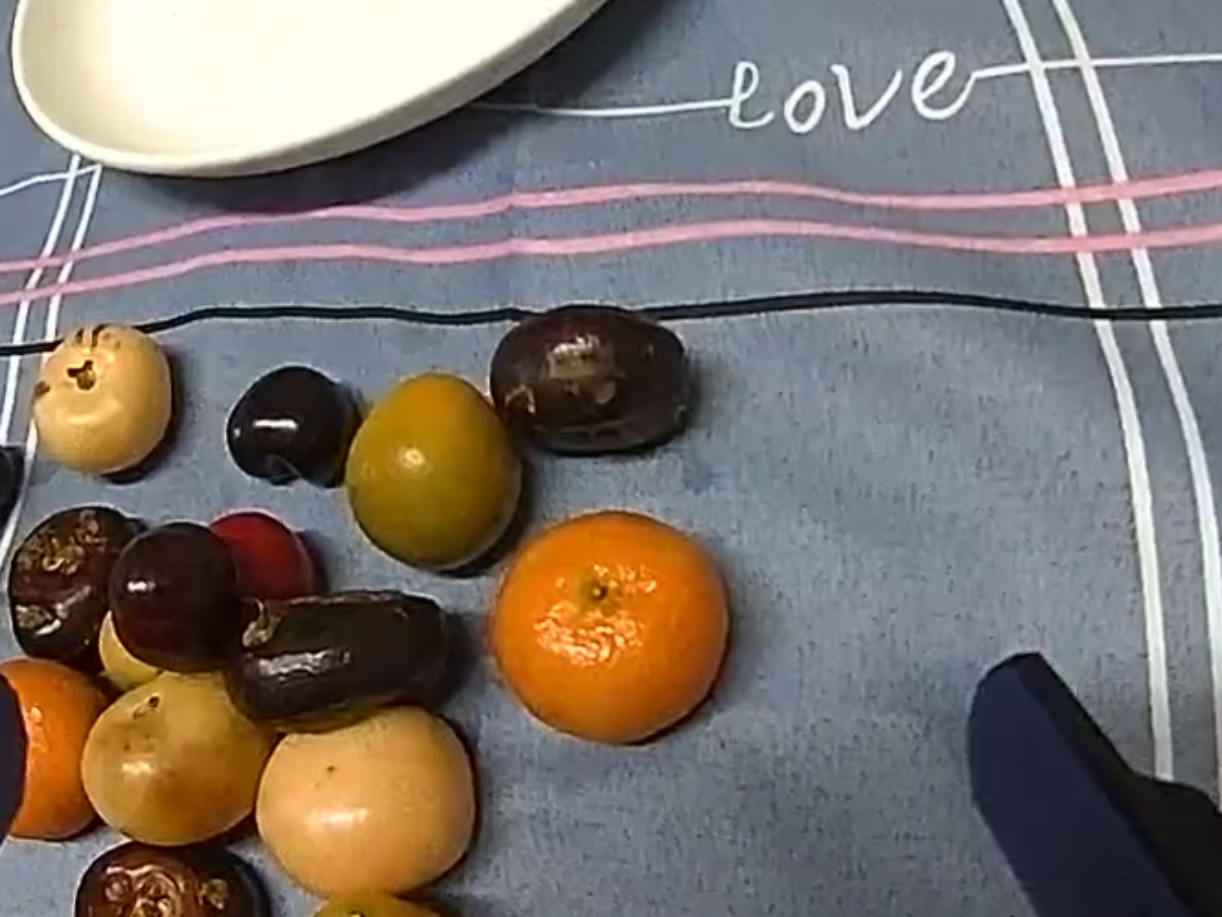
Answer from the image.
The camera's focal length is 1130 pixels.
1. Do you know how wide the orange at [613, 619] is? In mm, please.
45 millimetres
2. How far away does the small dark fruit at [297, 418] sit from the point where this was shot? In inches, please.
11 inches
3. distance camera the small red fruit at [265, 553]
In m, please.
0.25 metres
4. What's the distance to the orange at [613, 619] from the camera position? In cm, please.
21 centimetres
